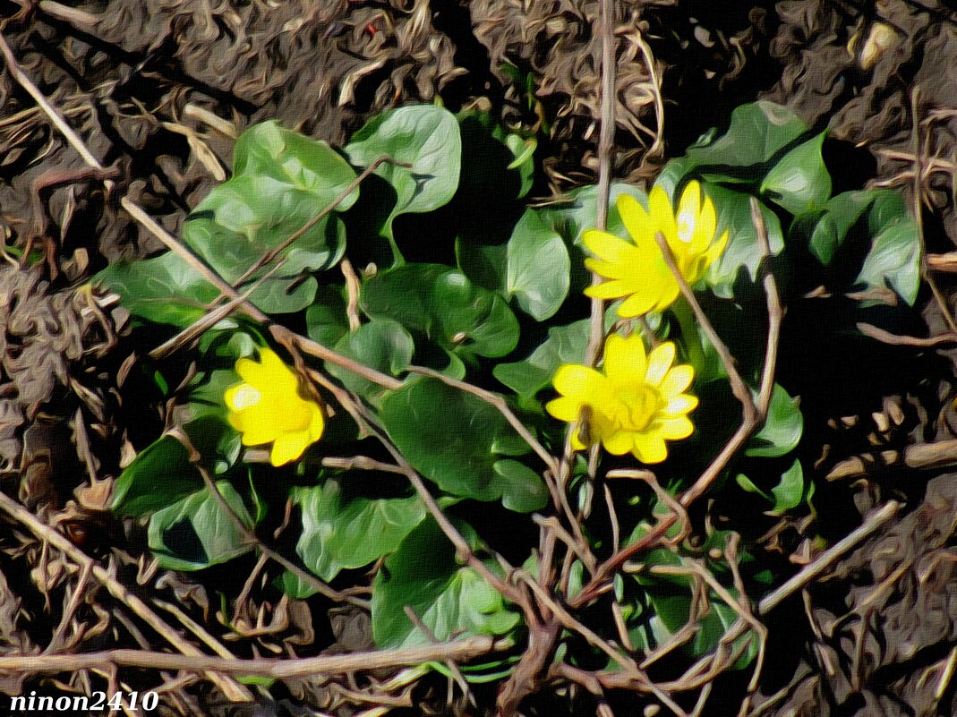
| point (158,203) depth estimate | 28 centimetres |
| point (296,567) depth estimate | 25 centimetres |
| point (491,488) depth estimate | 24 centimetres |
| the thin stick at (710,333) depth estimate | 23 centimetres |
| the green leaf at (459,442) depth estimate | 24 centimetres |
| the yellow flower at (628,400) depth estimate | 23 centimetres |
